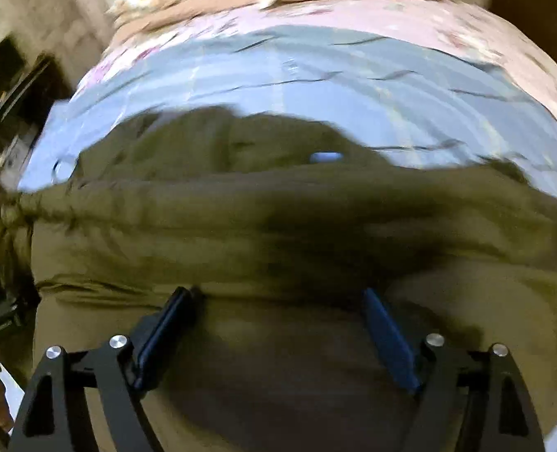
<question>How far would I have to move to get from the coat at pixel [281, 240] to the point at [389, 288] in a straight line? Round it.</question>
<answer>~6 cm</answer>
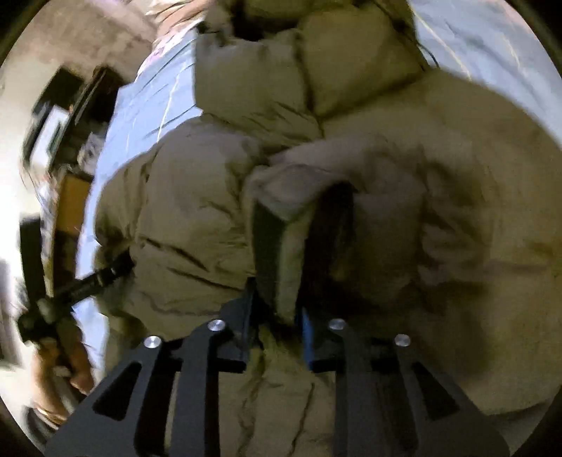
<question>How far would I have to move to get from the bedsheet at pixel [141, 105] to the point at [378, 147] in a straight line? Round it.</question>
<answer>~60 cm</answer>
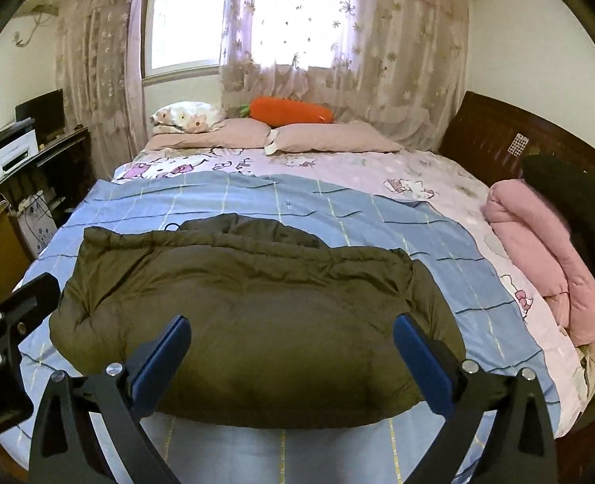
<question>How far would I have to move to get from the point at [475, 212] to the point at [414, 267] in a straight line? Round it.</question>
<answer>~72 cm</answer>
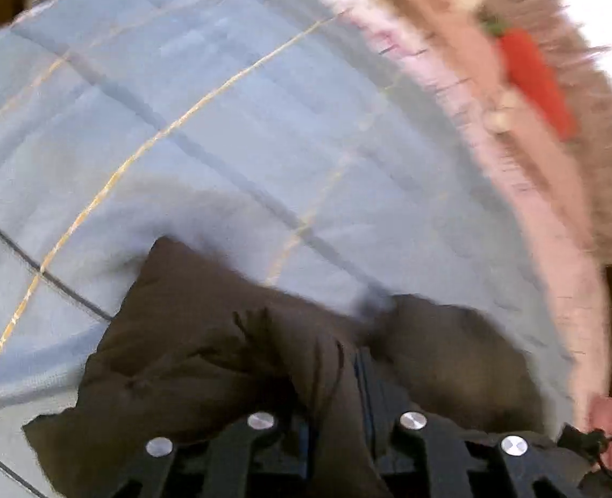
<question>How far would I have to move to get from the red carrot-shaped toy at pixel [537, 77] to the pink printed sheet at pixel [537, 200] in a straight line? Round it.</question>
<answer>~48 cm</answer>
